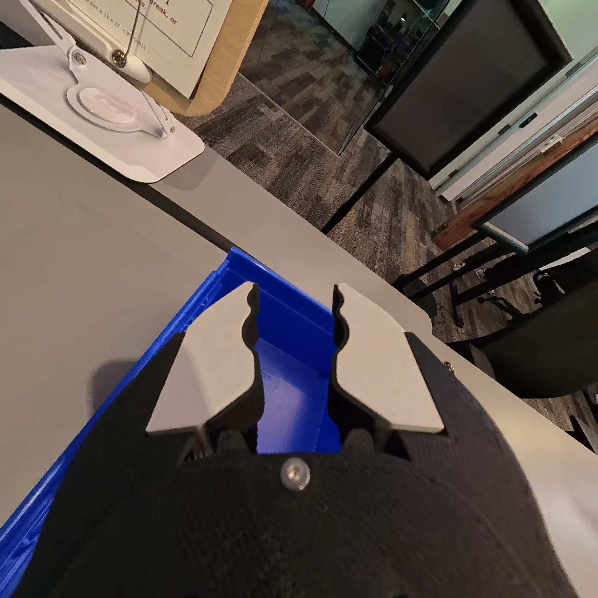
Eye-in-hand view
- Give an estimate of the distance between the bin at [284, 304] and the spot at pixel [330, 195]. No need to be exact.
- ~1992 mm
- What depth would a depth sensor at the camera report for the bin at [284, 304]? No need to be exact.
- ~267 mm
- Compute the depth of the spot at pixel [580, 201] in camera coordinates. No need to be exact.
- ~531 mm
- Find the depth of the spot at pixel [97, 414]. No need to be exact.
- ~139 mm
